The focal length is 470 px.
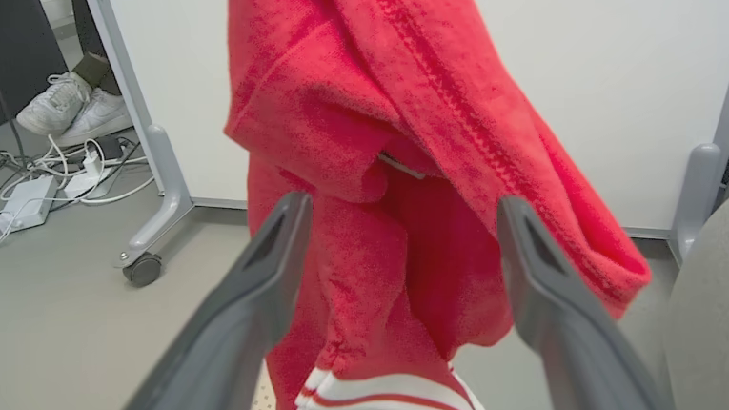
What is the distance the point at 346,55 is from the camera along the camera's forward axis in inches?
4.73

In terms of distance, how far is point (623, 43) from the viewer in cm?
59.2

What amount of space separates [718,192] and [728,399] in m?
0.474

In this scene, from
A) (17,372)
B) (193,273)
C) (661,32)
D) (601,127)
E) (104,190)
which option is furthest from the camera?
(104,190)

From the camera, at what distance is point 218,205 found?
0.991 meters

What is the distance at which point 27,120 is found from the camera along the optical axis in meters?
1.372

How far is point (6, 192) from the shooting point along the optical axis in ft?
4.196

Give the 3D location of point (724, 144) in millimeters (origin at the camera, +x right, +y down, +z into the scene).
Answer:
(529, -88, 627)

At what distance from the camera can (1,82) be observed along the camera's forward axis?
5.073ft

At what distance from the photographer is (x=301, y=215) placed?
101mm

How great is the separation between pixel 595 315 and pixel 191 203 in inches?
40.02

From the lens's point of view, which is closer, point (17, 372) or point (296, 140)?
point (296, 140)

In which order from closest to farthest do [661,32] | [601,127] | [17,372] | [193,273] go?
[661,32] → [601,127] → [17,372] → [193,273]

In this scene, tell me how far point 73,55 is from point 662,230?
1.968 metres

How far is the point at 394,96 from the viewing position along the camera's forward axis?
0.115 m

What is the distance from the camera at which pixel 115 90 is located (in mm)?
1536

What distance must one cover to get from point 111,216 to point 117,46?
1.485 ft

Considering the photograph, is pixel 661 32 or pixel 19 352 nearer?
pixel 661 32

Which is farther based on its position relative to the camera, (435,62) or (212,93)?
(212,93)

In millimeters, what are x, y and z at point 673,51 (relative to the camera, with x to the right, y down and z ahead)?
(417, -207, 579)

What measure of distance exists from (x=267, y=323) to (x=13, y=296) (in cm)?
107.7

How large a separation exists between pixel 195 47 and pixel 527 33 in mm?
539

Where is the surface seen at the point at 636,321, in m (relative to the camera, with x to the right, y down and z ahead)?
(0.414, 0.180, 0.679)
